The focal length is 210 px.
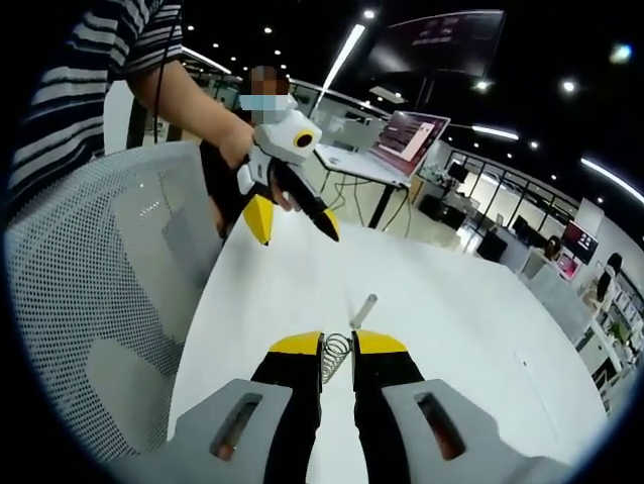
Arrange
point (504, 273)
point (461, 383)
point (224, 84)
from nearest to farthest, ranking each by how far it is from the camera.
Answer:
point (461, 383), point (504, 273), point (224, 84)

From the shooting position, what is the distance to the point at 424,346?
0.267 m

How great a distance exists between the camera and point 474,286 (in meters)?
0.501

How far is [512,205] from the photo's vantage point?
338.1 centimetres

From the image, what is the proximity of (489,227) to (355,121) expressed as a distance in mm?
4106

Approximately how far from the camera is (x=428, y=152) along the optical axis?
1.703 feet

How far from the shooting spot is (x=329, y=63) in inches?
133.82

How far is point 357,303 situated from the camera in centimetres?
31.6

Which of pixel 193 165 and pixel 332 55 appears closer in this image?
pixel 193 165

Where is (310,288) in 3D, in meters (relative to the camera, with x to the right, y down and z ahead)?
(-0.018, 0.069, 0.315)

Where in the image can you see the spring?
(337, 356)

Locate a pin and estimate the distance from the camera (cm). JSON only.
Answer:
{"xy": [364, 308], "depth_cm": 25.4}

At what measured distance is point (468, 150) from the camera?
14.724ft

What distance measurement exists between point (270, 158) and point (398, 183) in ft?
1.373

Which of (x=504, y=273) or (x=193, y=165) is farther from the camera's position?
(x=504, y=273)

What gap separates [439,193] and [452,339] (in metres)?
4.776

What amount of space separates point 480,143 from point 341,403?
20.548 feet

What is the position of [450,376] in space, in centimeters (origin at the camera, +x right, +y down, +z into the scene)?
(18.2, 19.5, 22.0)

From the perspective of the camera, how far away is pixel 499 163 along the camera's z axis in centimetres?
377.3
